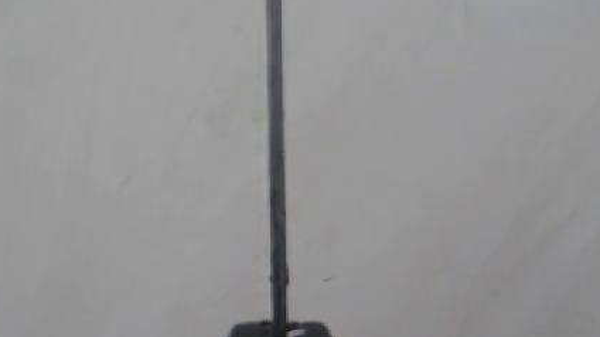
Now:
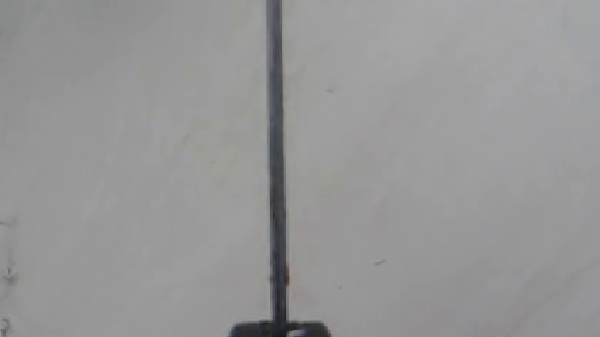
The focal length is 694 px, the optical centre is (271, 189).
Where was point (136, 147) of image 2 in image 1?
[80, 196]
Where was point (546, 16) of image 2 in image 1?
[452, 24]
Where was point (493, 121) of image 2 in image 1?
[416, 129]
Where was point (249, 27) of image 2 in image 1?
[172, 68]
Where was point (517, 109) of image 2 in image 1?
[437, 116]
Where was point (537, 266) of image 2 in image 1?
[478, 264]
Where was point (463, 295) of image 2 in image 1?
[412, 300]
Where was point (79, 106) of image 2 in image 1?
[21, 164]
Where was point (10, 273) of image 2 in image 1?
out of view
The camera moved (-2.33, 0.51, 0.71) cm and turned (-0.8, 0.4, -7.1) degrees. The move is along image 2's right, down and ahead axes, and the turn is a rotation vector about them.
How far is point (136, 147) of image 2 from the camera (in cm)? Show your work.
In image 1: (80, 196)
Lens distortion: small
Corrected for the turn = (80, 196) rotated by (0.8, -0.4, 7.1) degrees = (76, 162)
Disparity in x = 76 - 136 = -60 px
Pixels from centre = 76 - 271 = -195 px
Depth = (focal length × move right - pixels from centre × move ahead) / disparity = (694 × (-2.33) - (-195) × 0.71) / (-60) = (-1617.02 - (-138.45)) / (-60) = -1478.57 / (-60) = 24.6 cm
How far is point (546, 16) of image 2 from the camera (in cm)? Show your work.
In image 1: (452, 24)
Lens distortion: small
Corrected for the turn = (452, 24) rotated by (0.8, -0.4, 7.1) degrees = (467, 37)
Disparity in x = 467 - 546 = -79 px
Pixels from centre = 467 - 271 = 196 px
Depth = (focal length × move right - pixels from centre × move ahead) / disparity = (694 × (-2.33) - 196 × 0.71) / (-79) = (-1617.02 - 139.16) / (-79) = -1756.18 / (-79) = 22.2 cm
